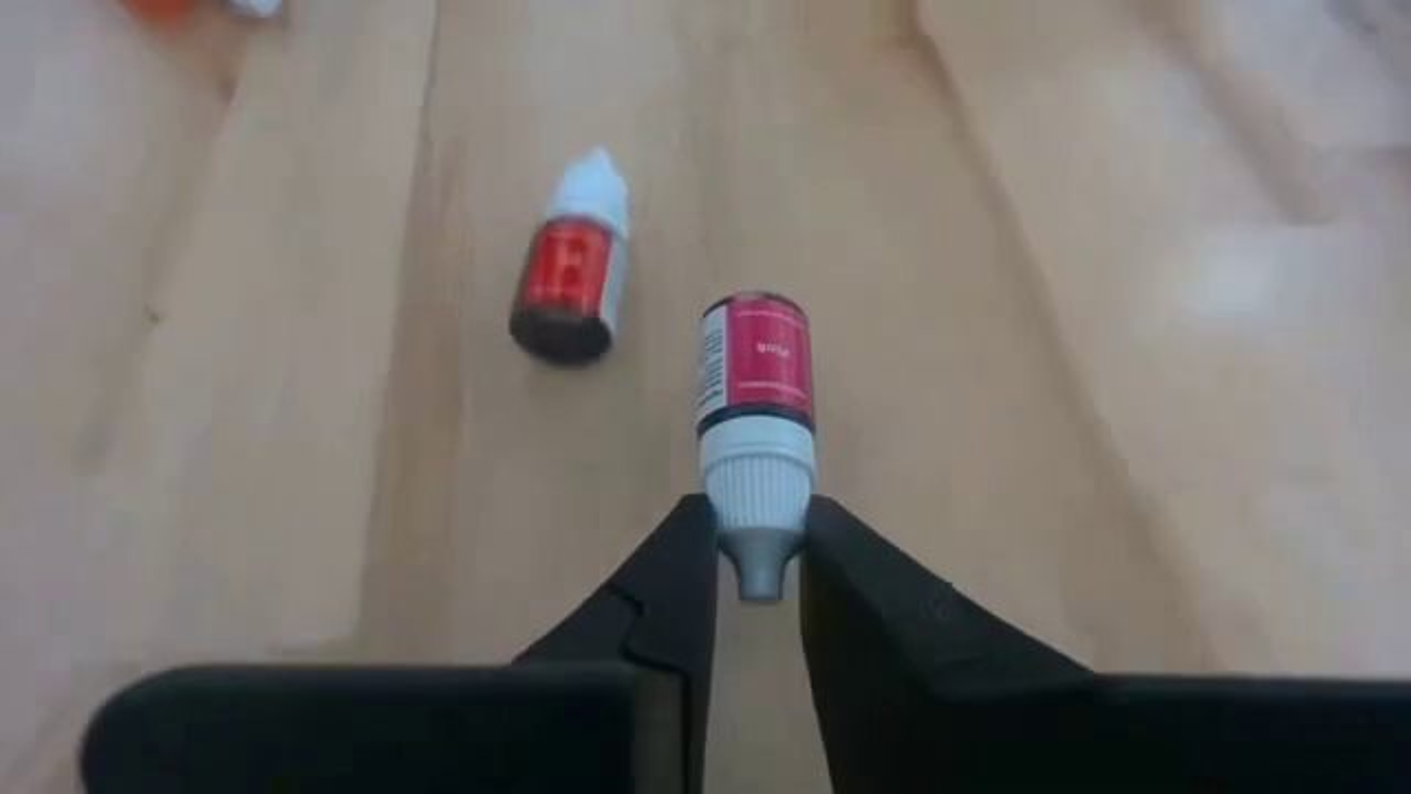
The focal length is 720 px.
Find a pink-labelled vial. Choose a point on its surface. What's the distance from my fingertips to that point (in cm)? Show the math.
Where the fingertips would meet: at (769, 523), depth ≈ 10.9 cm
Pink-labelled vial: at (757, 365), depth ≈ 10.6 cm
Forward = object depth - fingertip depth = 10.6 - 10.9 = -0.3 cm
Right of the fingertips ≈ -0.2 cm
Down from the fingertips ≈ -2.4 cm
Total distance = √(forward² + right² + down²) = √((-0.3)² + (-0.2)² + (-2.4)²) = 2.4 cm
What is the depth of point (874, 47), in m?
0.197
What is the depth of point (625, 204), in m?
0.146
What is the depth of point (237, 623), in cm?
11.1
